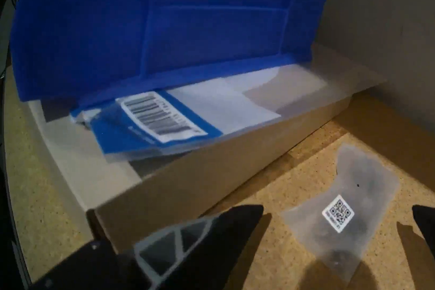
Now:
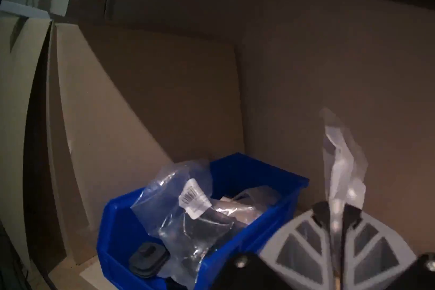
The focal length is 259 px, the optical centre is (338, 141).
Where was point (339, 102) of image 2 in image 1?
out of view
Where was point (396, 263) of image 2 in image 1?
on the gripper
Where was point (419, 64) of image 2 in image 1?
out of view
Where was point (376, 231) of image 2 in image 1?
on the gripper
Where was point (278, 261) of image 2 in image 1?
on the gripper
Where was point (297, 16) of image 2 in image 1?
out of view
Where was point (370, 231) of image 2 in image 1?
on the gripper
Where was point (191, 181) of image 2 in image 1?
out of view
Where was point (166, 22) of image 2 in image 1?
out of view
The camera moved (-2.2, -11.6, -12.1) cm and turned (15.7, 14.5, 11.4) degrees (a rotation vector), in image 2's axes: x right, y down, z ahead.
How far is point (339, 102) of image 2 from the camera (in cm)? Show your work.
In image 1: out of view, so can't triangulate
Estimated depth ~ 38.5 cm
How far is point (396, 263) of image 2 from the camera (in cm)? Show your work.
In image 1: it moves with the camera, so can't triangulate
Estimated depth ~ 8.0 cm
